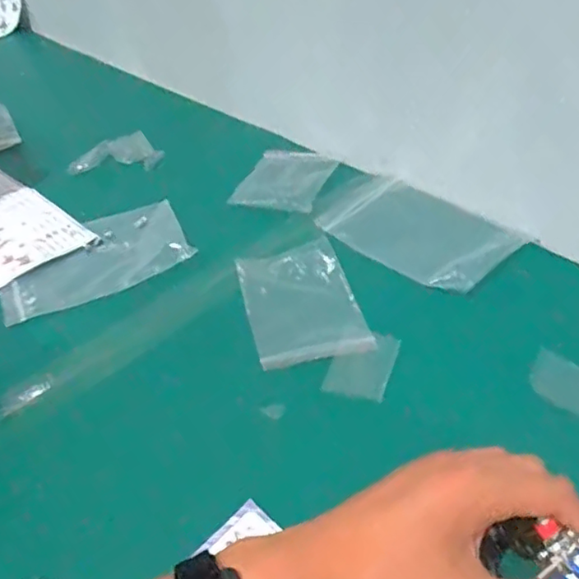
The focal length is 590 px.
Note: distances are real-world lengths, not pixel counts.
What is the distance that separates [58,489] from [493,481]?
0.922 feet

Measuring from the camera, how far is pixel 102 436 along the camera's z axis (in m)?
0.42

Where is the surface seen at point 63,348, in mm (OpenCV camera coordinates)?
(-176, 46, 466)

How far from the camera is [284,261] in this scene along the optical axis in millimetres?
535

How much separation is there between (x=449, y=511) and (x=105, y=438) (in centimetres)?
25.1

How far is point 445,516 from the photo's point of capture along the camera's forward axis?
0.28m

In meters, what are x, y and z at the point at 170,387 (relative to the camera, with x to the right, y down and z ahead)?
(-0.088, 0.073, 0.442)

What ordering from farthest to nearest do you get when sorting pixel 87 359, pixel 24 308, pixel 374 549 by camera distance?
pixel 24 308 → pixel 87 359 → pixel 374 549

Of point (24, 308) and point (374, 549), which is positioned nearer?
point (374, 549)

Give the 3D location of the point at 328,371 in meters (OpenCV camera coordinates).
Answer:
(0.029, 0.060, 0.434)

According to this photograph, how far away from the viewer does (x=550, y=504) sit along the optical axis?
0.28 m

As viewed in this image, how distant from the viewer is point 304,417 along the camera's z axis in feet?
1.38

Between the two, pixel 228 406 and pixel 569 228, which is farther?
pixel 569 228

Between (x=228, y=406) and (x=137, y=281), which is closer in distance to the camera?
(x=228, y=406)

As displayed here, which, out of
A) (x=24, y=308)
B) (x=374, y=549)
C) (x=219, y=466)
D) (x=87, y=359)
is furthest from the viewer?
(x=24, y=308)

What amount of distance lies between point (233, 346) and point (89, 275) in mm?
168

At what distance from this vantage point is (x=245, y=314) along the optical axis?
0.49m

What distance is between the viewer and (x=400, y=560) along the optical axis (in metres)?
0.27

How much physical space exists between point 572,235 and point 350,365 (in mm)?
263

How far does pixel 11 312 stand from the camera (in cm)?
49.8

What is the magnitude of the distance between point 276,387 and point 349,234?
0.628 feet

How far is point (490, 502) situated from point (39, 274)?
0.43m

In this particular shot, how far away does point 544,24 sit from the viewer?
46.5 centimetres
